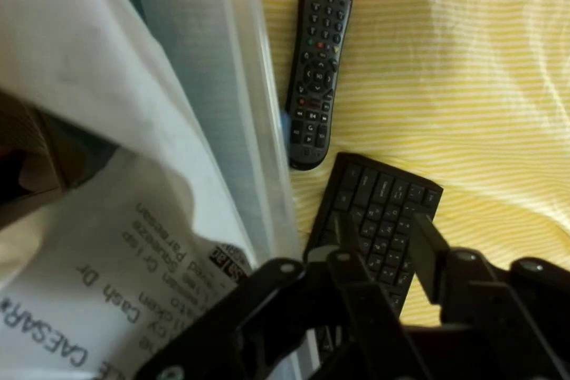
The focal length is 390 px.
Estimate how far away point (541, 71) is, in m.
0.46
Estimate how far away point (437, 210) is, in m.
0.45
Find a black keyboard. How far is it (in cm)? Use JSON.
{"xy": [376, 191], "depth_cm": 41.0}
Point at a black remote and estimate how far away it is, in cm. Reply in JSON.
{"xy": [315, 87], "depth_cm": 35.4}
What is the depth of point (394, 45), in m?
0.39
